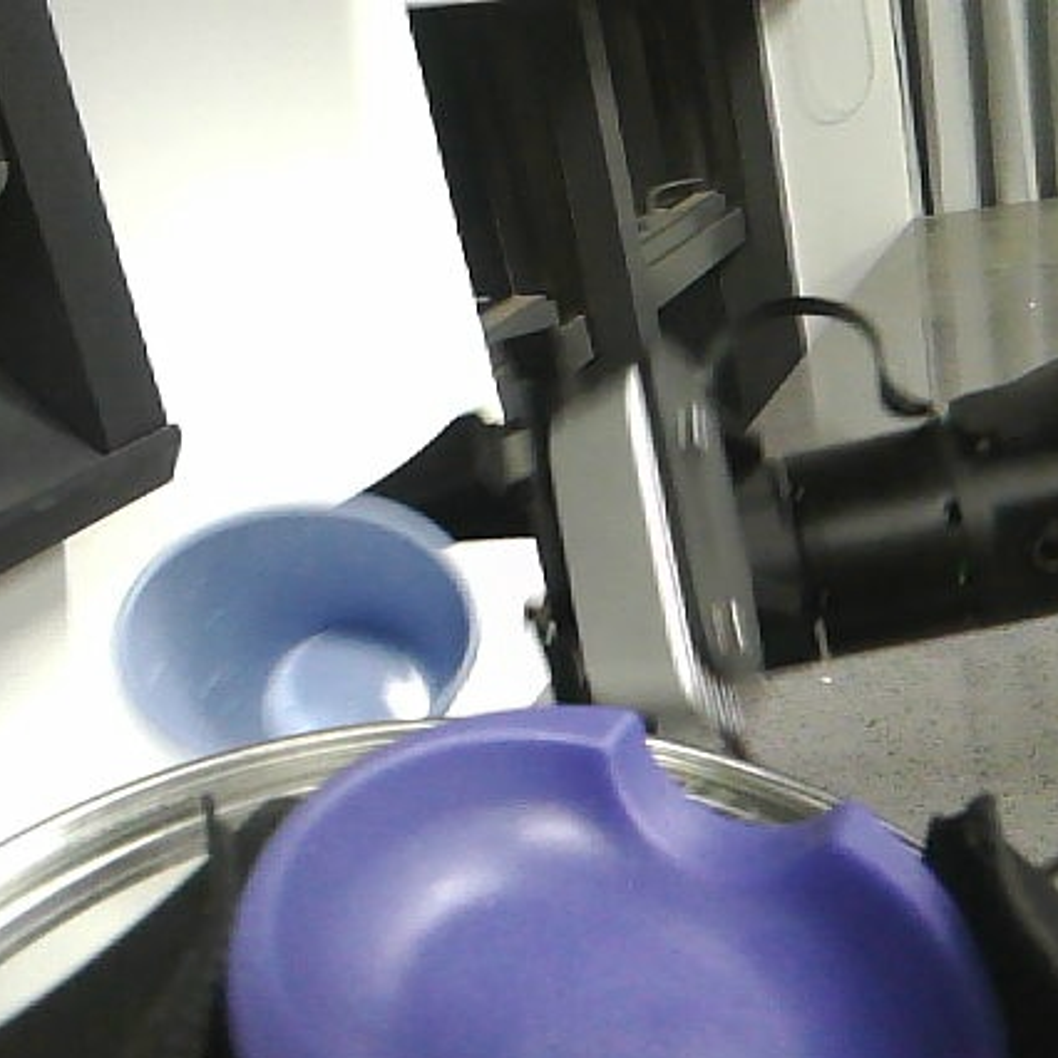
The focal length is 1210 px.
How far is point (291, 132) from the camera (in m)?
0.67
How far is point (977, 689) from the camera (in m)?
0.81
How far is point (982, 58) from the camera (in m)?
2.44
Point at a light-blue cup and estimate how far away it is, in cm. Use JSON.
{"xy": [286, 622], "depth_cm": 34.0}
